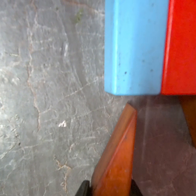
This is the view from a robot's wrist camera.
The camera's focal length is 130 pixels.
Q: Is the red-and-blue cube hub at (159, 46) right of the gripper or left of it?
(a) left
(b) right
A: (b)
